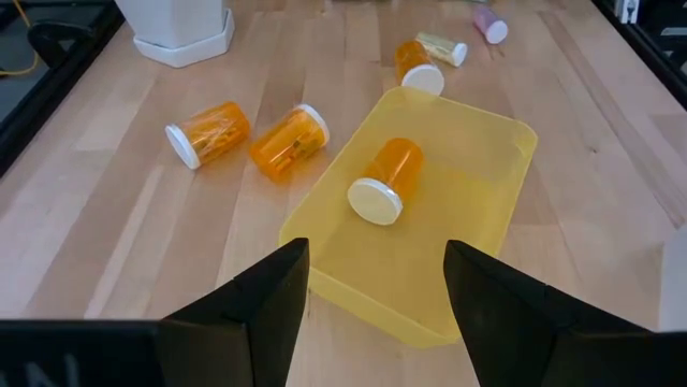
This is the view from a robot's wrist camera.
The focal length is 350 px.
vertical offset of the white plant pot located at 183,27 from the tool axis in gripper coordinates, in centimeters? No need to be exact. Up 11 cm.
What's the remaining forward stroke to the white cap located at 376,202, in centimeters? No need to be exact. 16 cm.
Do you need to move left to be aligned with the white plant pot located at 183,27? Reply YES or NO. YES.
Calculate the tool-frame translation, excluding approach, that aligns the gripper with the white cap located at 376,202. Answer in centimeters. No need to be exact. Right 1 cm / down 4 cm.
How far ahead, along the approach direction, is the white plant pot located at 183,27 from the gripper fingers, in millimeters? 364 mm.
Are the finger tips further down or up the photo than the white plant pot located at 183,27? Down.
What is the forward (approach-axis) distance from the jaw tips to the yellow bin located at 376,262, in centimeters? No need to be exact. 15 cm.
